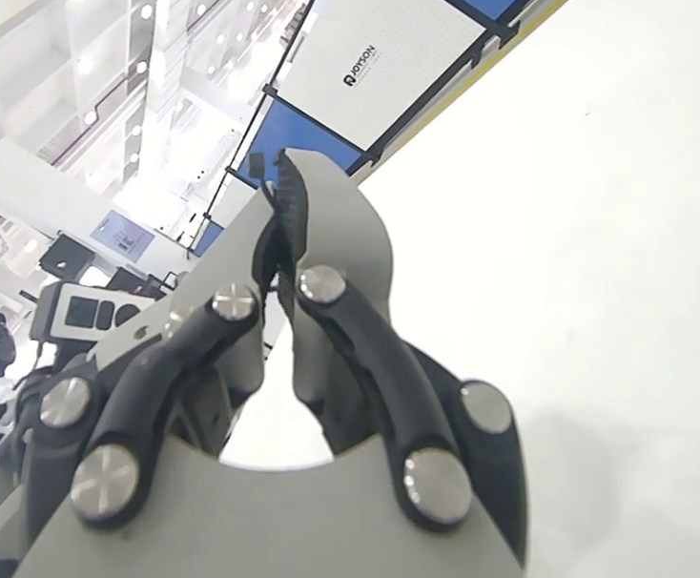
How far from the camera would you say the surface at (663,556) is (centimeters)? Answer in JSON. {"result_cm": 18.2}
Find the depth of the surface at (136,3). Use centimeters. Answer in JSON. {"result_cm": 697.8}
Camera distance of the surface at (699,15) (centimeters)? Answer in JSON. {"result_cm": 27.7}
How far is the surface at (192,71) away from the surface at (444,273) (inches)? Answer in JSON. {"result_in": 372.6}
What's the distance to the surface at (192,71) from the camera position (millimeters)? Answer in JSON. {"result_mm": 7979}
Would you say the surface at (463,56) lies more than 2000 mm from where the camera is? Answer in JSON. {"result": true}
